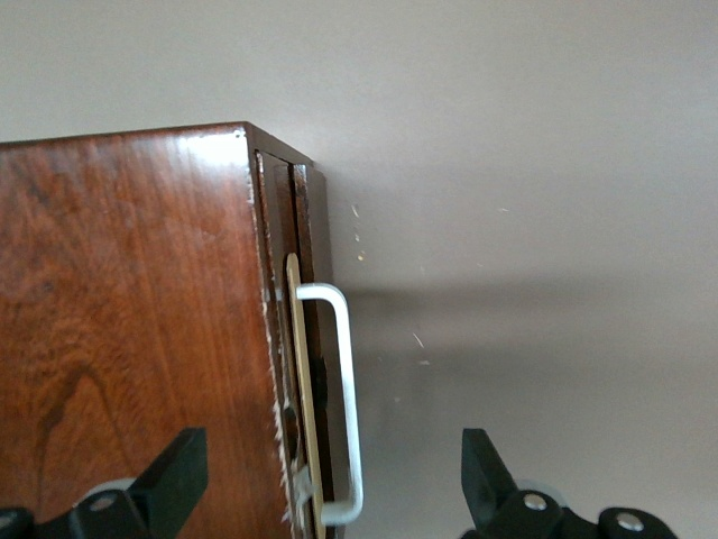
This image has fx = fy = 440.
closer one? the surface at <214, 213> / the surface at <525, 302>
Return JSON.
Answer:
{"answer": "surface at <214, 213>"}
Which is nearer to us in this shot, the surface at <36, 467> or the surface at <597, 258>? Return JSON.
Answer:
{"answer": "surface at <36, 467>"}
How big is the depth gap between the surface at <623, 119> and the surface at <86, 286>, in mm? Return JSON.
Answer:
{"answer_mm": 170}
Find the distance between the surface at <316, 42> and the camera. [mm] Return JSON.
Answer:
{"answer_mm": 387}
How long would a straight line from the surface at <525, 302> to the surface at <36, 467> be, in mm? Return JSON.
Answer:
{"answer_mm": 391}
